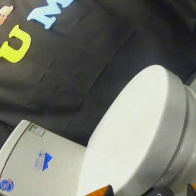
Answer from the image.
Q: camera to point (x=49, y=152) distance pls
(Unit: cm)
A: 52.2 cm
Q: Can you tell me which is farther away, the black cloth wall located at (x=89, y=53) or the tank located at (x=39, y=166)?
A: the black cloth wall
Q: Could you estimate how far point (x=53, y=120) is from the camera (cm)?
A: 117.7 cm
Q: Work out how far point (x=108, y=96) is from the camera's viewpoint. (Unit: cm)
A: 108.5 cm
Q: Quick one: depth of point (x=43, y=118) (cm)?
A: 117.7 cm
